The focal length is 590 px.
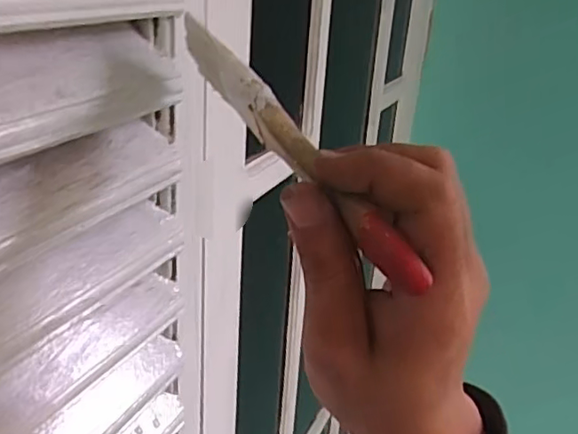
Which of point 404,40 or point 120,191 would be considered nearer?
point 120,191

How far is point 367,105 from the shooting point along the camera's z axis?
28.68 inches

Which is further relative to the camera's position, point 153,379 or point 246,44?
point 246,44

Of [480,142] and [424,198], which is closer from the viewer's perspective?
[424,198]

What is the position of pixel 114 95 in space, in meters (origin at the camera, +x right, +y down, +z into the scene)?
(-0.080, -0.055, 0.269)

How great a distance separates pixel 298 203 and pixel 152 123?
0.482 ft

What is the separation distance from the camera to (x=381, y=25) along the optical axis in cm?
70.0

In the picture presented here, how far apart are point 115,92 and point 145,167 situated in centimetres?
4.7

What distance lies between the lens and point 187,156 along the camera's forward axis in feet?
1.12

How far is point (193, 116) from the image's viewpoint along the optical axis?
34.1cm

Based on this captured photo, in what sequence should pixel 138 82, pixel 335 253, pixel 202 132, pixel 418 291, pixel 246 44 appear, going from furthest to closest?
pixel 246 44 → pixel 202 132 → pixel 138 82 → pixel 335 253 → pixel 418 291

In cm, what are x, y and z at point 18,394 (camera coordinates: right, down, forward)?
(-12.3, 8.0, 26.5)

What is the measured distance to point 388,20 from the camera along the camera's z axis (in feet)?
2.29

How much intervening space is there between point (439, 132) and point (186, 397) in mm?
656

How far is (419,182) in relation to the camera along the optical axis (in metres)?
0.19

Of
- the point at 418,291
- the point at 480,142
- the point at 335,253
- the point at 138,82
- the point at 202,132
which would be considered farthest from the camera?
the point at 480,142

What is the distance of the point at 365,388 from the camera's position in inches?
8.40

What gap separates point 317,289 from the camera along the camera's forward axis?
0.696 feet

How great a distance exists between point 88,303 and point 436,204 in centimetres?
18.2

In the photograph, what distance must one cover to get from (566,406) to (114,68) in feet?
6.30

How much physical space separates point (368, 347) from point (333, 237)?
42 mm

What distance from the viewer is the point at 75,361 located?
29.5 cm

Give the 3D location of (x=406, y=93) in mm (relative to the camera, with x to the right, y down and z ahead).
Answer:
(174, -182, 879)
